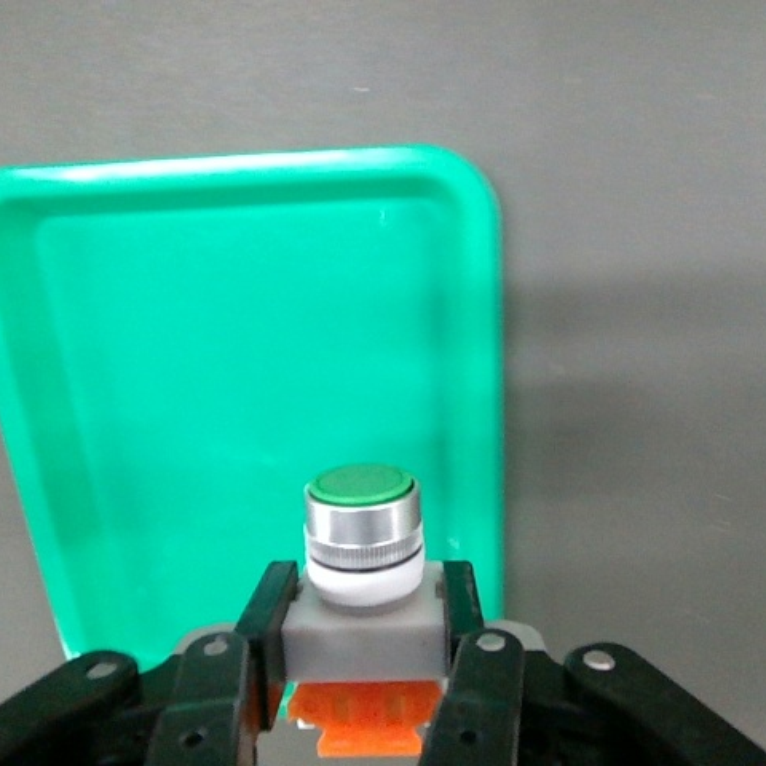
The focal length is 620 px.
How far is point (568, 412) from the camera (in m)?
0.351
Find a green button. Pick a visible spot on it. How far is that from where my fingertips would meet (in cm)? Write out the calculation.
Where the fingertips would meet: at (371, 623), depth: about 16.4 cm
Green button: at (350, 485), depth: about 14.7 cm
Forward = object depth - fingertip depth = 14.7 - 16.4 = -1.7 cm
Right of the fingertips: about -0.4 cm
Down from the fingertips: about -3.9 cm
Total distance = sqrt(forward^2 + right^2 + down^2) = sqrt((-1.7)^2 + (-0.4)^2 + (-3.9)^2) = 4.3 cm
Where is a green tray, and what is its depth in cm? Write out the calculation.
Pixel: (208, 331)
Edge pixels: (0, 421), (500, 392)
Span in the image = sqrt((500 - 0)^2 + (421 - 392)^2) = 501 px
True span: about 26.4 cm
Depth = focal length * true span / span in the image = 620 * 26.4 / 501 = 32.7 cm
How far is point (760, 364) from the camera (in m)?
0.341
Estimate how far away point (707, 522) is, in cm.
37.3
